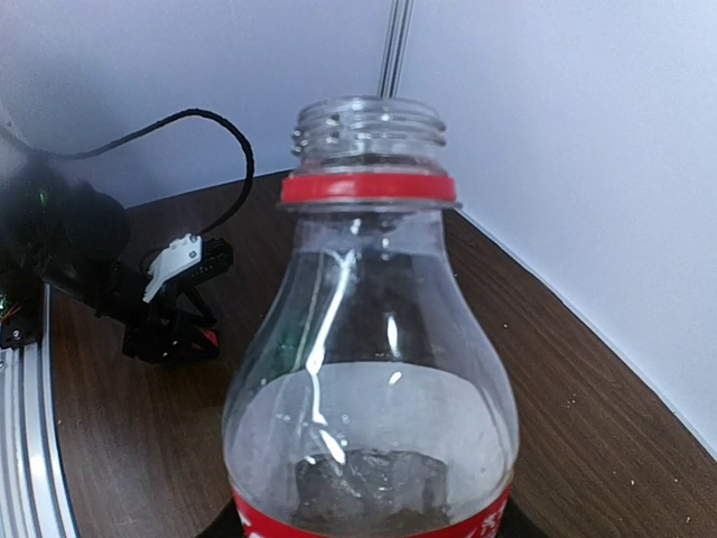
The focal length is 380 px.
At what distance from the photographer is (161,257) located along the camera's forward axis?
340mm

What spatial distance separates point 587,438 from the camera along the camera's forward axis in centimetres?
37.7

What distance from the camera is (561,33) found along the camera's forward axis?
44.1cm

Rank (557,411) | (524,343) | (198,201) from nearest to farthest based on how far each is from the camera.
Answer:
1. (557,411)
2. (524,343)
3. (198,201)

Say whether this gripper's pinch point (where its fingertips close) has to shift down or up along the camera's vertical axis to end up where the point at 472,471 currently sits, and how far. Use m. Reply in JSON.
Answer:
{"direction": "up", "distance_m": 0.022}

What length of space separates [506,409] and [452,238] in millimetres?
597

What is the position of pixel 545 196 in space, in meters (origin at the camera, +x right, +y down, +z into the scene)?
(0.293, -0.114, 0.561)

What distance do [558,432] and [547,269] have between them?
29.5cm

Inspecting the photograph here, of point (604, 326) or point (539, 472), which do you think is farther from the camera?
point (604, 326)

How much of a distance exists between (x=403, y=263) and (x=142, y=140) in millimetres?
682

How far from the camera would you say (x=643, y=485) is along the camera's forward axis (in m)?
0.325

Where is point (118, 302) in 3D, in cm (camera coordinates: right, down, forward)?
(-22.7, 3.2, 30.1)

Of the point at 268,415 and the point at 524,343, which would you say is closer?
the point at 268,415

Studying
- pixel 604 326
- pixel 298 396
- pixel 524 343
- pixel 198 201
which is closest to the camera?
pixel 298 396

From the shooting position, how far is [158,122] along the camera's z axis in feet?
1.848

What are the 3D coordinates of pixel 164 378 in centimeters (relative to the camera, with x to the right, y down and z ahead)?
(-22.1, 12.3, 36.9)

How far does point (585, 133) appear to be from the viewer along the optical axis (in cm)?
47.0

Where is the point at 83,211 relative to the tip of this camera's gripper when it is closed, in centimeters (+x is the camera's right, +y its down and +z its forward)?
(-21.3, -9.6, 13.8)

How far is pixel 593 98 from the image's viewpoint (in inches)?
17.33

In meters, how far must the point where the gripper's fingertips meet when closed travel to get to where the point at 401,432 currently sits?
0.050

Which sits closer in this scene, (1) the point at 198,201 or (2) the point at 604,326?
(2) the point at 604,326

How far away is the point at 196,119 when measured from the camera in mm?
608

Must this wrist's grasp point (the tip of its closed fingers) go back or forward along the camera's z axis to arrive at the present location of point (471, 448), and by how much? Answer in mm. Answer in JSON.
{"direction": "back", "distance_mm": 37}

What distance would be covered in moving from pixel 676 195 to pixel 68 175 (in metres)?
0.945

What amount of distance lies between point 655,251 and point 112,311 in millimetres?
659

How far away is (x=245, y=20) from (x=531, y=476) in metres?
0.783

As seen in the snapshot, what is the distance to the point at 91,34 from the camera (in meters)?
0.403
